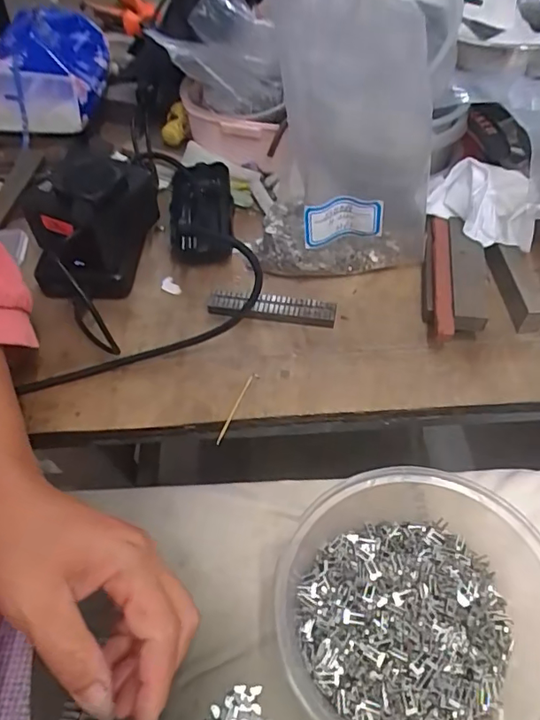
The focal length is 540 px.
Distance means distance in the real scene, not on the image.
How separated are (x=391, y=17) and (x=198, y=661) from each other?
40.2 cm

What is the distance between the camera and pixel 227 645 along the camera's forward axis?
1.012 ft

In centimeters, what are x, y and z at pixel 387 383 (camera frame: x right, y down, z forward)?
(8.4, 1.6, 38.2)

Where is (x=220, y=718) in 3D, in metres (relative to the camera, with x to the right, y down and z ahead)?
(-0.026, 0.193, 0.287)

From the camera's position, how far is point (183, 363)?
395 mm

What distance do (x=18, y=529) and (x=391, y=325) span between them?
288 millimetres

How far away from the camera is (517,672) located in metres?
0.275

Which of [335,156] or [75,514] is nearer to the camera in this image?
[75,514]

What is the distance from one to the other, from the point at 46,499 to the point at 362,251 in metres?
0.299

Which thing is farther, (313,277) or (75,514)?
(313,277)

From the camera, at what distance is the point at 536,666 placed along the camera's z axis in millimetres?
273

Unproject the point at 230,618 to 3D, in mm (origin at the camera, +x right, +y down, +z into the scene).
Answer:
(-23, 153, 317)

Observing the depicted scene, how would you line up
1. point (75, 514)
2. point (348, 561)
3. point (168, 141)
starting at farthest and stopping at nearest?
point (168, 141)
point (348, 561)
point (75, 514)

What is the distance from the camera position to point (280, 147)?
1.487 ft

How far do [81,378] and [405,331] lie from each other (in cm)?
24.3

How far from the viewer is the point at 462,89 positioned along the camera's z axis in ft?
1.338

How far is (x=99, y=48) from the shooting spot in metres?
0.555

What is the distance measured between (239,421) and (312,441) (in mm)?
90

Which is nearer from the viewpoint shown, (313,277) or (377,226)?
(377,226)

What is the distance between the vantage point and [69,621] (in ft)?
0.751

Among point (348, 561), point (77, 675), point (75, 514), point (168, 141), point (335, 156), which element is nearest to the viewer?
point (77, 675)

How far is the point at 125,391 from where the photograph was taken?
0.380 meters

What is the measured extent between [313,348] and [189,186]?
19.6cm
